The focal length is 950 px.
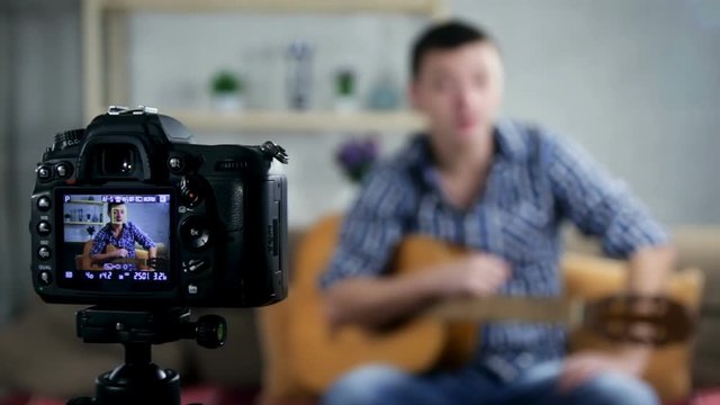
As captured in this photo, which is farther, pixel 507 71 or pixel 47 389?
pixel 507 71

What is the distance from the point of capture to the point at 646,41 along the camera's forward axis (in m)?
2.36

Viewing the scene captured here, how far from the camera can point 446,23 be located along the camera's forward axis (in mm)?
1740

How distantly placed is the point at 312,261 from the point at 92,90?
825 mm

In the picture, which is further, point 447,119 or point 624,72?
point 624,72

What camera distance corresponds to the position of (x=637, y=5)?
2.36m

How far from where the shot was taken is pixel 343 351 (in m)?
1.69

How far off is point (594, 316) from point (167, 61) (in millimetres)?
1340

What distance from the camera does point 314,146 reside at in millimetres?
2469

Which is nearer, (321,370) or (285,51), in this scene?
(321,370)

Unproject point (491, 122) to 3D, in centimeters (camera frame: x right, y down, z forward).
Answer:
(22, -14, 162)

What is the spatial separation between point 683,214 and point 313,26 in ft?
3.44

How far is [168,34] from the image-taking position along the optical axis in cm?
246

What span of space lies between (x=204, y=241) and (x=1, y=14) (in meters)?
1.79

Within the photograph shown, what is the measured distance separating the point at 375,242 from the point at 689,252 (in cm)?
68

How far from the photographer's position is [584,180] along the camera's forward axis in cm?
155

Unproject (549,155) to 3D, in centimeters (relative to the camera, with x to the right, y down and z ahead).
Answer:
(31, -8, 157)

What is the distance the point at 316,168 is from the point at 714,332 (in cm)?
107

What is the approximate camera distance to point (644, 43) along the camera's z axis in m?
2.36

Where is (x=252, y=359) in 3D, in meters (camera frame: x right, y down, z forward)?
(-0.22, 0.32, 1.92)

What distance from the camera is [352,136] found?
245 cm
